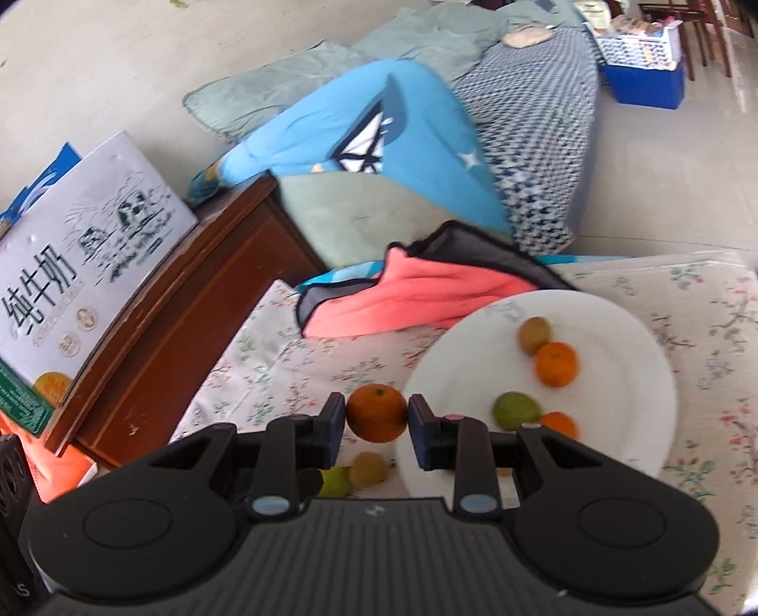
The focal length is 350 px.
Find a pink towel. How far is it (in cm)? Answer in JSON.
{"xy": [417, 292], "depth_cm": 34.6}
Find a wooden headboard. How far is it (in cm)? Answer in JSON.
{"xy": [124, 405], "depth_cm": 35.5}
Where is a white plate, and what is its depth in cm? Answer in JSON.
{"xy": [619, 401], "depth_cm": 18.8}
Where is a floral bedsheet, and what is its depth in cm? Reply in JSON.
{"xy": [285, 384], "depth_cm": 39.5}
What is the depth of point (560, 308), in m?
0.26
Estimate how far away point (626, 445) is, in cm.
16.6
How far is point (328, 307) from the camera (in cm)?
38.5
